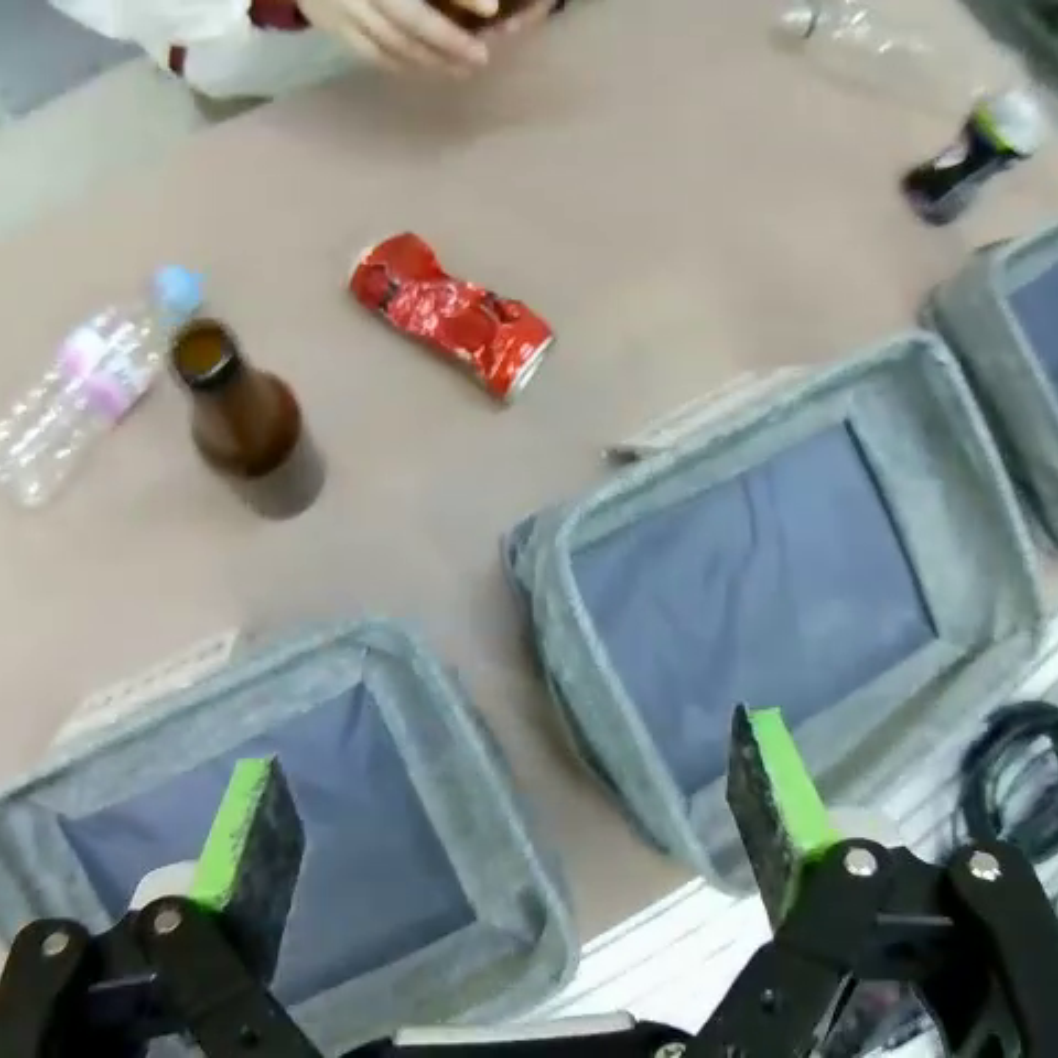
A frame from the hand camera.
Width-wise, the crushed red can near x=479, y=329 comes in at 4.4 centimeters.
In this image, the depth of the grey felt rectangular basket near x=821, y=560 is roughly 48.0 centimeters.
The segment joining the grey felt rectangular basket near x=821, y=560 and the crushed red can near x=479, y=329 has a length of 25.9 centimeters.
